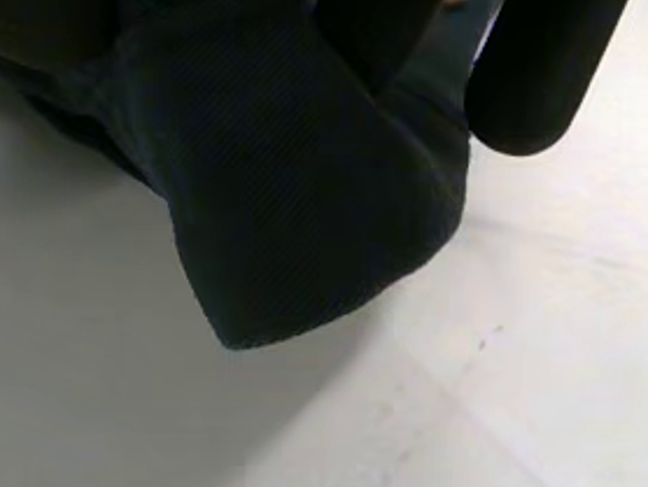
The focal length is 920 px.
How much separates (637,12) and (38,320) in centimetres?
24.9

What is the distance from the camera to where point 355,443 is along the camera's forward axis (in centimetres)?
16.9

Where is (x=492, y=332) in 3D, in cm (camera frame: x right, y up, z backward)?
(3.5, -1.8, -20.1)

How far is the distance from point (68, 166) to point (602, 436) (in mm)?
120

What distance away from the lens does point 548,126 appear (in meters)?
0.13

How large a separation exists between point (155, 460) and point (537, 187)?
0.13 metres

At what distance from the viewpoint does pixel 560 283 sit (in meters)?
0.22

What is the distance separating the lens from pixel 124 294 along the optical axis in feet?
0.53

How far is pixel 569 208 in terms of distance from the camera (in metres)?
0.24

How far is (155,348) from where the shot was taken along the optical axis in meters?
0.16

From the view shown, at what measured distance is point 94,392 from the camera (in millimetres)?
150

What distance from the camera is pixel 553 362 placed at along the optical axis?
20.4cm

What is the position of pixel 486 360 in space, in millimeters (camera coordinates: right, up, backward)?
(32, -23, -195)

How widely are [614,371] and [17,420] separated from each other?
0.13 meters

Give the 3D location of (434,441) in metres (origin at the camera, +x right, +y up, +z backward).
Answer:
(0.020, -0.036, -0.178)

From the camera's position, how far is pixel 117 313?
6.29 inches

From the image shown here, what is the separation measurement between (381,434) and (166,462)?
42 millimetres
